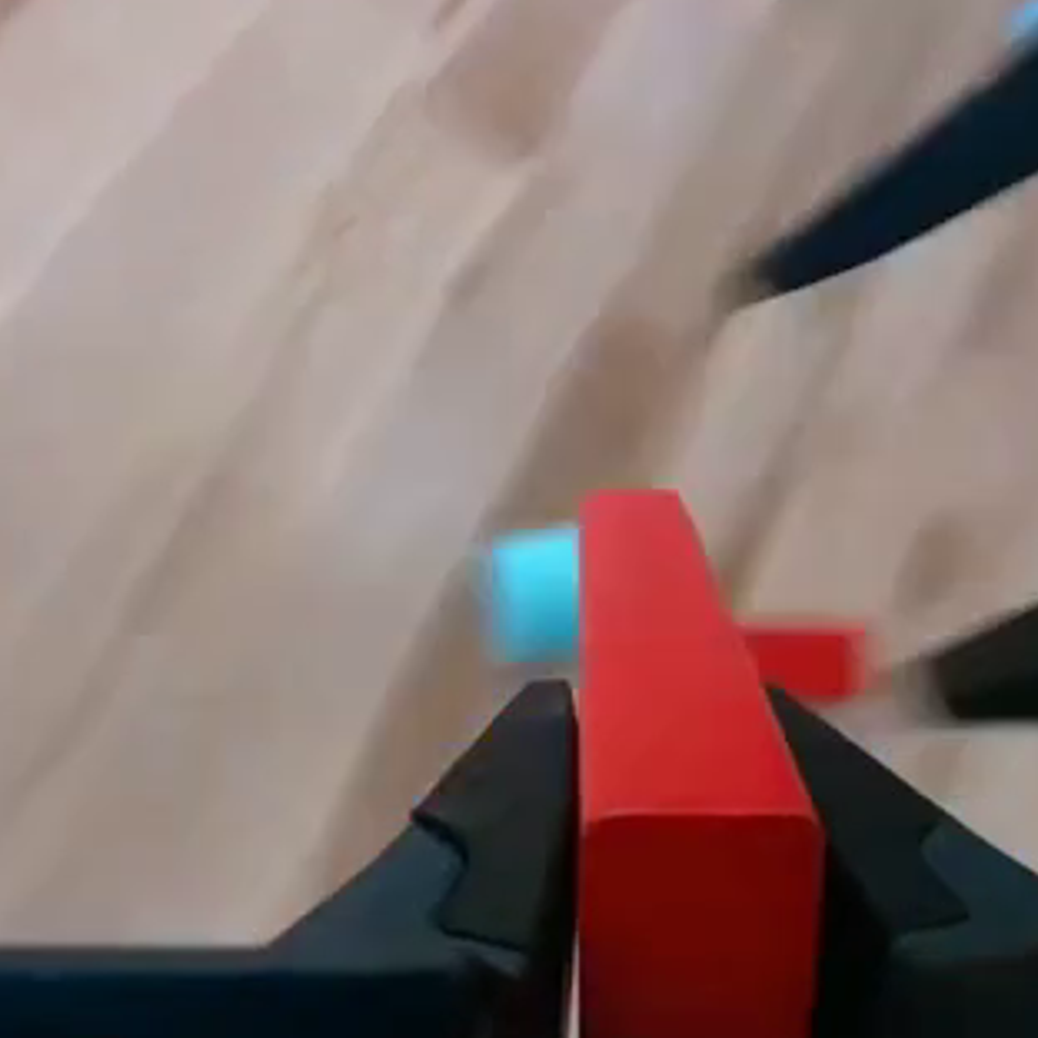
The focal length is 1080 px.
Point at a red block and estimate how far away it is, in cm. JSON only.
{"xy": [703, 843], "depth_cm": 6.8}
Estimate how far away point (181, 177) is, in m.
0.294
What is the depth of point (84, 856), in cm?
25.5
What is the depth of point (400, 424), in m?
0.310
